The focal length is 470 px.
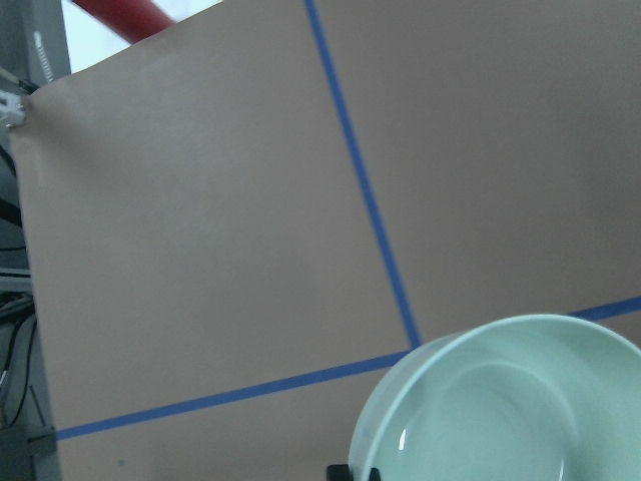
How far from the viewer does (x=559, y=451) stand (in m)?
0.216

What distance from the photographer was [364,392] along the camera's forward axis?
39.8cm

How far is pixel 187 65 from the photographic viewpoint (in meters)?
0.499

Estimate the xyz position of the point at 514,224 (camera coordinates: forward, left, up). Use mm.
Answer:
(376, -156, 15)

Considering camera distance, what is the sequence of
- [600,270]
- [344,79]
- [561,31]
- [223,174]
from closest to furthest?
[600,270], [561,31], [344,79], [223,174]

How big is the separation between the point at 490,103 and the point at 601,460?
11.26 inches

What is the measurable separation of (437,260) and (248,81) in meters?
0.260

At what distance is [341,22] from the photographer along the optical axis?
1.471 ft

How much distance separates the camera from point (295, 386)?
1.368 ft

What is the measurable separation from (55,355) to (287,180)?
1.055 ft

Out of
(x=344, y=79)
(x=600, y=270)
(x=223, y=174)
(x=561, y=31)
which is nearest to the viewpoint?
(x=600, y=270)

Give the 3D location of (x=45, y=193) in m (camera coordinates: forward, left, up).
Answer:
(0.540, 0.320, 0.057)

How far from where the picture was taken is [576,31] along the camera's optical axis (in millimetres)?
379

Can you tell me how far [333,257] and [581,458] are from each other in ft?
0.823

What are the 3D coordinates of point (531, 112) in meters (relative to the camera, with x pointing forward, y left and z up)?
(0.382, -0.173, 0.107)

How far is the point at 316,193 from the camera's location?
434 millimetres

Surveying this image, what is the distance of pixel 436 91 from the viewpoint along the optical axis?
1.345 ft

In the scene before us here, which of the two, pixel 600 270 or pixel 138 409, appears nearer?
pixel 600 270

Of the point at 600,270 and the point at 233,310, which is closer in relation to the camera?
the point at 600,270

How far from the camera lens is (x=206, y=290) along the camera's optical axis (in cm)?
45.8

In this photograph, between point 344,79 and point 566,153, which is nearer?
point 566,153

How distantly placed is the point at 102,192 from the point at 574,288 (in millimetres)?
471

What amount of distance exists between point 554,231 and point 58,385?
1.679 feet
